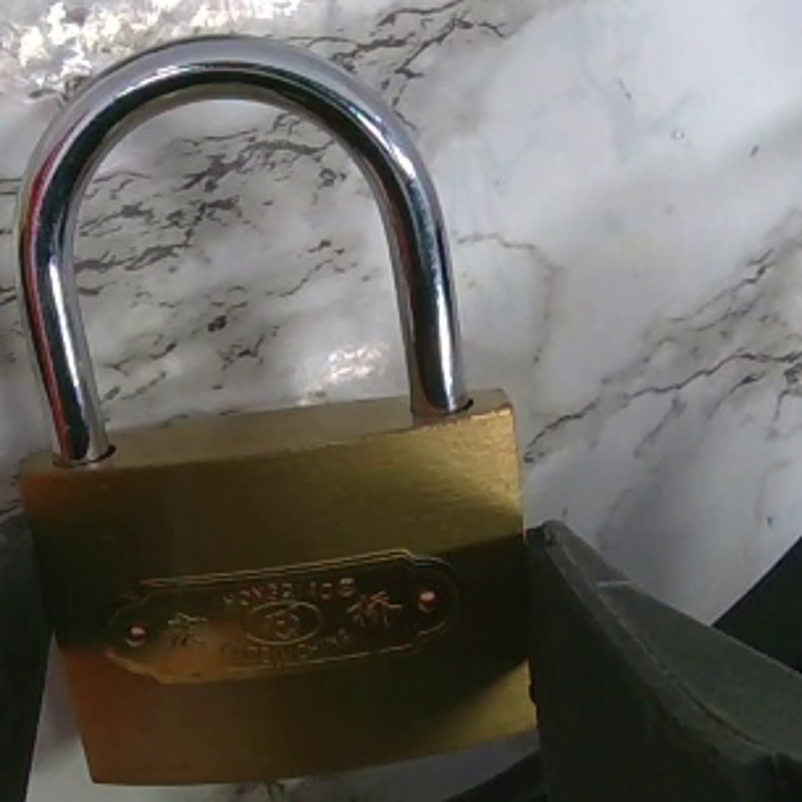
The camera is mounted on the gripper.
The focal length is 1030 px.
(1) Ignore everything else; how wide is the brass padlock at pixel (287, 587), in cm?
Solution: About 5.3 centimeters
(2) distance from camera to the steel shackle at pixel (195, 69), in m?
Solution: About 0.121 meters
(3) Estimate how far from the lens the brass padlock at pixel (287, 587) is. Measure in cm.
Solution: About 13.7 centimeters
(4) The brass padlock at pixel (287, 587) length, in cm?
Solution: About 10.0 centimeters
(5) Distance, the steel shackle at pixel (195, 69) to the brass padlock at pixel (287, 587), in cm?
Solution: About 6.6 centimeters
